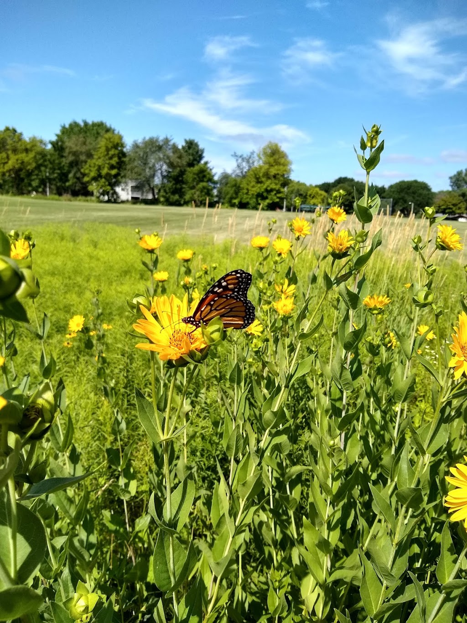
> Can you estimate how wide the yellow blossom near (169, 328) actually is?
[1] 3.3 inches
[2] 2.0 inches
[1] 3.3 inches
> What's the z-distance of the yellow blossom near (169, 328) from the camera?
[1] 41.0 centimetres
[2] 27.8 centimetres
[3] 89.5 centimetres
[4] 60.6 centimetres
[4] 60.6 centimetres
